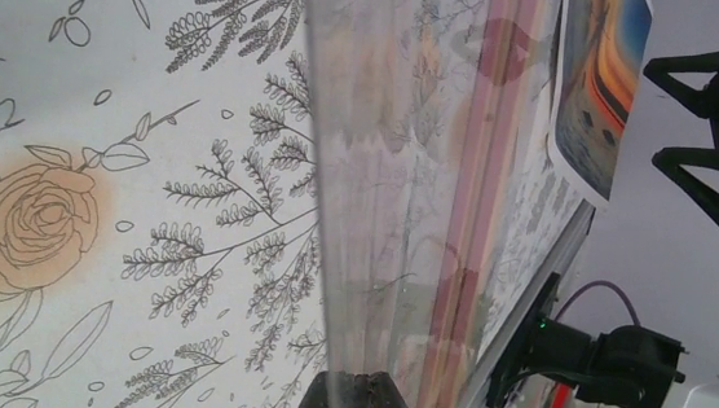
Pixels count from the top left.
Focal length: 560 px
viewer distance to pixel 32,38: 9.4 centimeters.
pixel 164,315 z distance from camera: 14.4 centimeters.
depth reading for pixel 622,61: 57.9 centimeters.
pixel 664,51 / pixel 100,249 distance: 76.2 centimeters.
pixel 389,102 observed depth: 21.0 centimeters.
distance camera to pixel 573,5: 38.7 centimeters.
